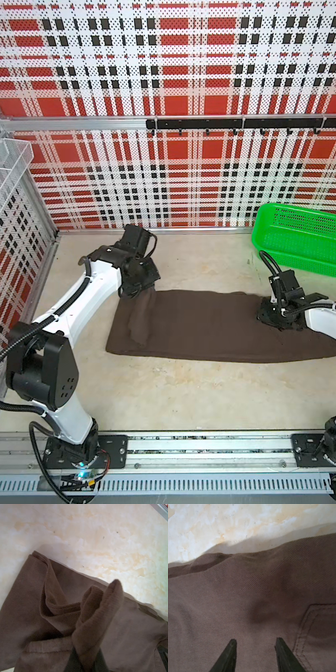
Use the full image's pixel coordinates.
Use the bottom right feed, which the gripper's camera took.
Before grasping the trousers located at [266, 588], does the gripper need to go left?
No.
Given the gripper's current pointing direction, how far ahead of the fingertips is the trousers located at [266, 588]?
It's 30 mm.
